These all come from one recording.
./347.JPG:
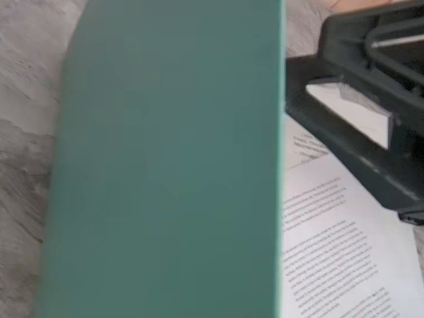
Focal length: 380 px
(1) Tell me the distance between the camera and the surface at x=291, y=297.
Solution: 41.9 cm.
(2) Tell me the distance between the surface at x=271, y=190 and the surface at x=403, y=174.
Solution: 12.4 cm.
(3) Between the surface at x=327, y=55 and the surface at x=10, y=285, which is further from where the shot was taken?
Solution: The surface at x=10, y=285.
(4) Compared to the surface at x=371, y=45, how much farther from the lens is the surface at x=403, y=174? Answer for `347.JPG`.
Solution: 3.7 cm.
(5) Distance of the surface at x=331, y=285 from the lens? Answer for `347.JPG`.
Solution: 46.3 cm.
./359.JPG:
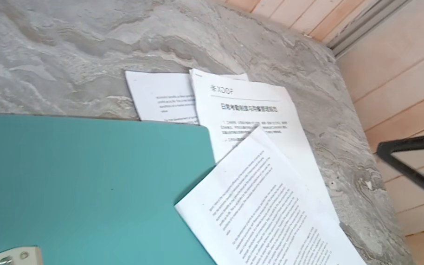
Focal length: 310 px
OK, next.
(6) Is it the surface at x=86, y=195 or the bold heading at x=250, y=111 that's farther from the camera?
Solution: The bold heading at x=250, y=111.
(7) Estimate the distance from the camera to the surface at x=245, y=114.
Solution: 45.7 cm.
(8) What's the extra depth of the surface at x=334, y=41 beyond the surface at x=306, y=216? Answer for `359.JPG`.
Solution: 35.3 cm.
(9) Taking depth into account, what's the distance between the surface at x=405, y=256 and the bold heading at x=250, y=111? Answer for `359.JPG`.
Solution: 41.3 cm.
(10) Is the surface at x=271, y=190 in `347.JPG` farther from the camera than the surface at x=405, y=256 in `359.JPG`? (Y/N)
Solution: N.
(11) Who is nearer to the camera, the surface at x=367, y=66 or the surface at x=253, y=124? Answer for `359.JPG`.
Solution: The surface at x=253, y=124.
